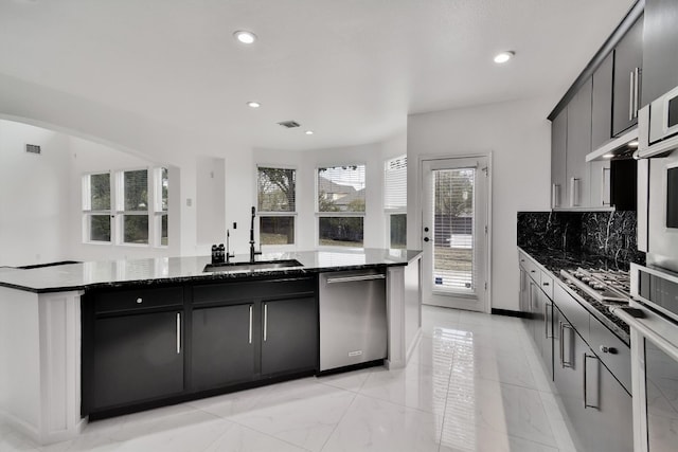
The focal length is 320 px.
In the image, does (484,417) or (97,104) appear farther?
(97,104)

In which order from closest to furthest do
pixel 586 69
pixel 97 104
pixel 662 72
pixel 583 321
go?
1. pixel 662 72
2. pixel 583 321
3. pixel 586 69
4. pixel 97 104

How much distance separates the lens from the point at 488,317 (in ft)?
13.2

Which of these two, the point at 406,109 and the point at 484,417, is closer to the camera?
the point at 484,417

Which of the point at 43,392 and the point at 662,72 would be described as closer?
the point at 662,72

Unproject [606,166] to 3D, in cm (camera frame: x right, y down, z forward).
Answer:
(199, -44, 236)

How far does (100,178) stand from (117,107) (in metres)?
4.12

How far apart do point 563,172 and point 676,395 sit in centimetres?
318

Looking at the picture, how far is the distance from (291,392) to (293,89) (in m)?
3.08

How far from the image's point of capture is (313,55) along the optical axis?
2840 mm

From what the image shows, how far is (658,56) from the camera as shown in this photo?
0.91 m

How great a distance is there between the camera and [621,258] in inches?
105

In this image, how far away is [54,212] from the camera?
733 centimetres

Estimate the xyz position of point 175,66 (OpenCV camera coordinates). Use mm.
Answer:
(-1578, -1543, 3055)

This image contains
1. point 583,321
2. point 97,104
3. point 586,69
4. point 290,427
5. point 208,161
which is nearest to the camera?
point 583,321

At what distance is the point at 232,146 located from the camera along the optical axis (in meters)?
6.16

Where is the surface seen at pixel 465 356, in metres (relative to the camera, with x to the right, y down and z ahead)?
(1.17, 1.21, 2.94)

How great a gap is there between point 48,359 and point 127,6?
2.31 meters

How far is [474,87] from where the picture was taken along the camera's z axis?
3.54 meters

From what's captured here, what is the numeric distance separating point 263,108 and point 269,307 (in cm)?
296

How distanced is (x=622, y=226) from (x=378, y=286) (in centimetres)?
221

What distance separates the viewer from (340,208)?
6602 mm

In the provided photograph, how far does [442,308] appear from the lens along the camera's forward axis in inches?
173
